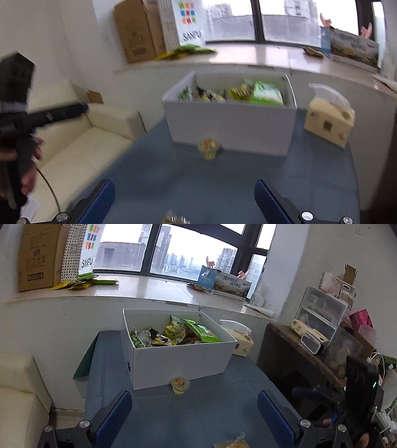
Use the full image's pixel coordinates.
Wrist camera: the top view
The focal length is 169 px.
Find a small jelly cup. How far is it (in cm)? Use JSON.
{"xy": [208, 148], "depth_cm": 34.8}
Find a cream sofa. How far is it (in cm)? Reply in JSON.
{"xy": [85, 145], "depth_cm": 101.6}
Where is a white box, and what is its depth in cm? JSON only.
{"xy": [229, 123], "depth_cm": 33.0}
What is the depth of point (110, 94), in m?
1.05
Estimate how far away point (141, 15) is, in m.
0.71
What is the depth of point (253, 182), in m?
0.28
